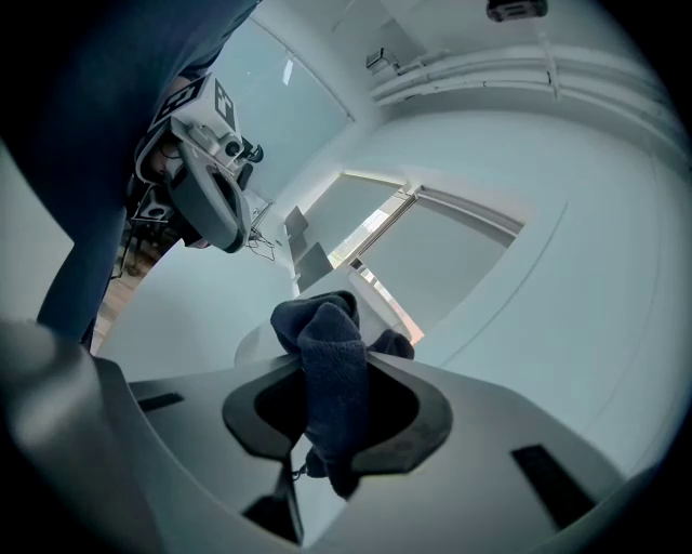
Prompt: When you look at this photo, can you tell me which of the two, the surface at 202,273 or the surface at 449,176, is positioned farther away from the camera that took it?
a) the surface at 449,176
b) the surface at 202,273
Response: a) the surface at 449,176

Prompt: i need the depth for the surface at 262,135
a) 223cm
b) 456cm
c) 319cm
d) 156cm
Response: d) 156cm

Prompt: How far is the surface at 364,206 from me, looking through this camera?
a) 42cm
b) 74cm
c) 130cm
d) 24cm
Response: c) 130cm

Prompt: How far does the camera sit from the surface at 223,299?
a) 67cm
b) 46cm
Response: b) 46cm

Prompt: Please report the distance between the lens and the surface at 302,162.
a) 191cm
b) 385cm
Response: a) 191cm

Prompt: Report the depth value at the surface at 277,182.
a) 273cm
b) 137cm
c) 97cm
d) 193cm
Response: d) 193cm

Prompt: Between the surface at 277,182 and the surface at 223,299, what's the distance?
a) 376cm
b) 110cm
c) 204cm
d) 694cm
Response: c) 204cm

